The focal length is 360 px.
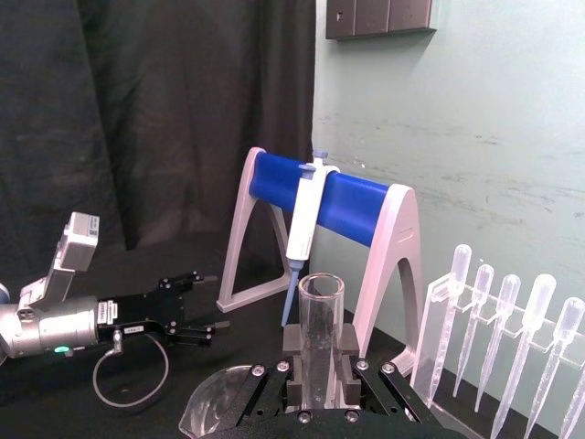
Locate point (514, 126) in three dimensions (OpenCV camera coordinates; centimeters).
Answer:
(39.0, -16.4, 62.6)

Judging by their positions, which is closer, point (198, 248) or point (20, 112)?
point (20, 112)

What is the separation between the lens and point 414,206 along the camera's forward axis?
0.38 m

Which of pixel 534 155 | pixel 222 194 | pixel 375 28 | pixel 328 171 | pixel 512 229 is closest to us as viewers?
pixel 328 171

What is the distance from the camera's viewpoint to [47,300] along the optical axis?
0.36 metres

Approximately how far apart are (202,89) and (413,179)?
521mm

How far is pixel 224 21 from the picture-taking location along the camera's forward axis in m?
0.80

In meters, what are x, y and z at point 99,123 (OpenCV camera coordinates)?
(-0.384, -0.192, 0.713)

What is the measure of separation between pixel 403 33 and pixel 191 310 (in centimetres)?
68.7

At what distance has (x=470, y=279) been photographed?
0.75m

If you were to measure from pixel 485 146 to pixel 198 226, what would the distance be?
0.69 meters

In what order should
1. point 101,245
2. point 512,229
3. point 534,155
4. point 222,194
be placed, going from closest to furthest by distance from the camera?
point 534,155 → point 512,229 → point 101,245 → point 222,194

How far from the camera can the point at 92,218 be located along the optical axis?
13.52 inches

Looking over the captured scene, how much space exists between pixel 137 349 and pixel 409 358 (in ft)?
1.29

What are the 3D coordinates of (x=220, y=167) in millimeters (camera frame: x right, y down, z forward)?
(-180, -133, 913)

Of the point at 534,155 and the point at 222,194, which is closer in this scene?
the point at 534,155

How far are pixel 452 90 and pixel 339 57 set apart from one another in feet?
0.99

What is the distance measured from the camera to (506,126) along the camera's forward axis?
0.63m

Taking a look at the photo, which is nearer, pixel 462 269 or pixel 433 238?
pixel 462 269

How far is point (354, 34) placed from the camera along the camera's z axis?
779 millimetres

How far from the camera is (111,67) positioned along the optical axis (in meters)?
0.70

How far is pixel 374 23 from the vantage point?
737 mm

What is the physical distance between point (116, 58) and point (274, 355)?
63.2 cm
